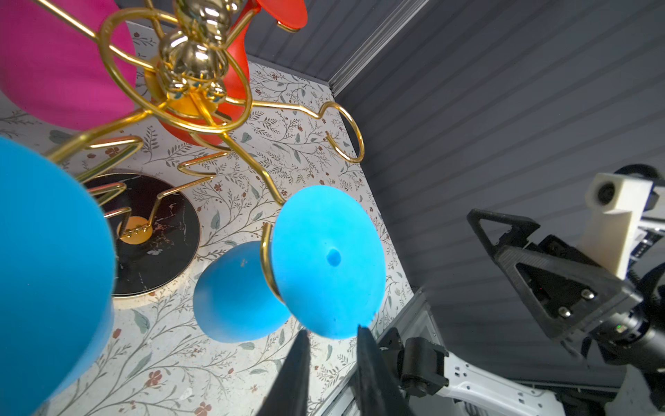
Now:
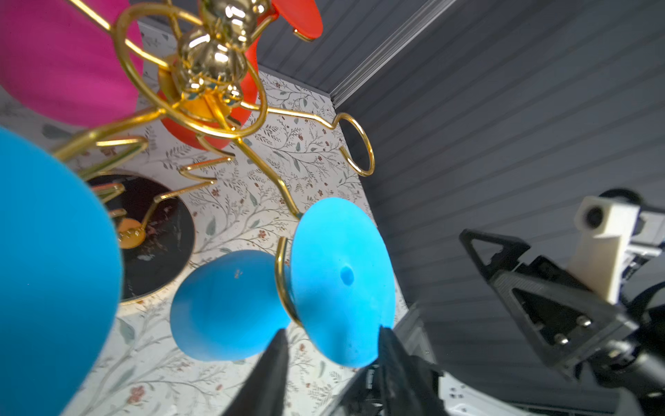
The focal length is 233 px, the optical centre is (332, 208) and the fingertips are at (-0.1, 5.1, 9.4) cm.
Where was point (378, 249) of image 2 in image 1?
[367, 232]
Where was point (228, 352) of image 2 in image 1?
[240, 334]
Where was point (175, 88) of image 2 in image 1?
[160, 89]
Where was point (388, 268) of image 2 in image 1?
[381, 250]
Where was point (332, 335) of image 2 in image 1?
[318, 311]
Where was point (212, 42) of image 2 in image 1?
[191, 42]
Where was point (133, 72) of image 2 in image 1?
[118, 76]
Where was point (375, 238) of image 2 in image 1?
[364, 222]
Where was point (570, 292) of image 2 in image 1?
[576, 266]
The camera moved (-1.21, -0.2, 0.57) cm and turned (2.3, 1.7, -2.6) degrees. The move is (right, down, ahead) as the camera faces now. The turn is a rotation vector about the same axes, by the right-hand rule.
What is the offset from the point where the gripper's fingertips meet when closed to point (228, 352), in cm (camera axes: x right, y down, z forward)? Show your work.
Match in image 1: (240, 334)
Lens distortion: small
Corrected for the turn = (240, 334) rotated by (-2.3, -1.7, 2.6) degrees = (224, 343)
Parallax in y = 343 - 352 = -9 px, too small to triangulate
Depth ≈ 14.2 cm
Right of the camera ≈ -6.4 cm
Down from the camera ≈ 8.2 cm
Offset = (right, down, depth) - fingertips = (-6.4, 8.2, 14.2) - (-0.1, 5.1, 9.4) = (-6.3, 3.1, 4.8) cm
Is that point where the fingertips would close? no
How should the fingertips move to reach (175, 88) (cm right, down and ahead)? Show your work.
Match in image 1: (160, 89)
Lens distortion: small
Corrected for the turn = (160, 89) rotated by (-2.3, -1.7, 2.6) degrees = (158, 90)
Parallax in x = 158 - 175 = -17 px
Pixels from centre = 158 - 332 = -174 px
Depth = (focal length · move right - pixels from centre · move ahead) / parallax = (233 · (-1.21) - (-174) · 0.57) / (-17) = (-281.93 - (-99.18)) / (-17) = -182.75 / (-17) = 10.8 cm
Right of the camera ≈ -7.3 cm
Down from the camera ≈ -5.2 cm
Offset = (right, down, depth) - fingertips = (-7.3, -5.2, 10.8) - (-0.1, 5.1, 9.4) = (-7.2, -10.3, 1.4) cm
Is that point where the fingertips would close? no
